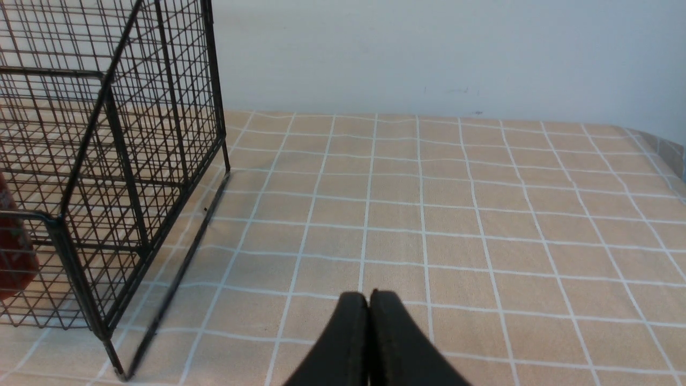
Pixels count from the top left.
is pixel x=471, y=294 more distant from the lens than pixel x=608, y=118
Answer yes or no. No
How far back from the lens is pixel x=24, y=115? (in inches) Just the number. 23.1
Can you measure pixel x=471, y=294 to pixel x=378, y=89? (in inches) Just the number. 13.1
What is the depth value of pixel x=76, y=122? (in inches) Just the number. 22.7
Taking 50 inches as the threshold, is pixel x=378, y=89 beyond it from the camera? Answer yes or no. No
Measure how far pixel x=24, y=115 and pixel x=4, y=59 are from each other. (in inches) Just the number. 2.7
